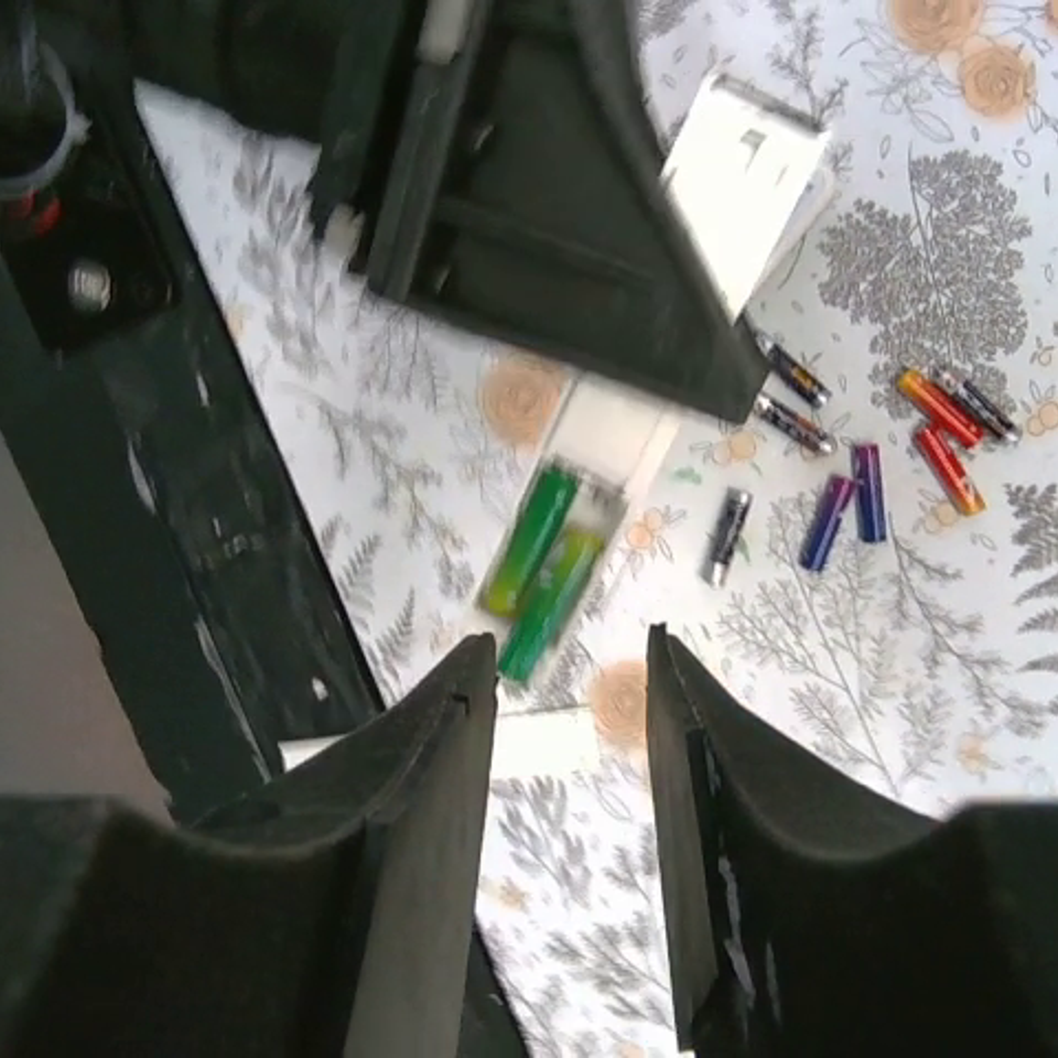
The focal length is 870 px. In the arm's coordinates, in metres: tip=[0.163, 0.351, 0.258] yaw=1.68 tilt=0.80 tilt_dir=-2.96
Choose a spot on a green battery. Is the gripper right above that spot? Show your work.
Green battery: pixel (560, 583)
Going straight down, the gripper lands at: (595, 592)
Offset right in the picture ≈ -0.008 m
Offset up in the picture ≈ 0.003 m
Picture right, in the arm's axes = (cos(yaw), sin(yaw)) = (cos(1.68), sin(1.68)) = (-0.109, 0.994)
Picture up, in the arm's axes = (-sin(yaw), cos(yaw)) = (-0.994, -0.109)
Move = offset right × picture right + offset up × picture up = -0.008 × (-0.109, 0.994) + 0.003 × (-0.994, -0.109) = (-0.002, -0.008) m
Target = tip + move = (0.163, 0.351) + (-0.002, -0.008) = (0.161, 0.343) m
Distance to move = √((-0.002)² + (-0.008)²) = 0.008 m
Lined up (within 0.02 m)? 0.008 < 0.02, so yes
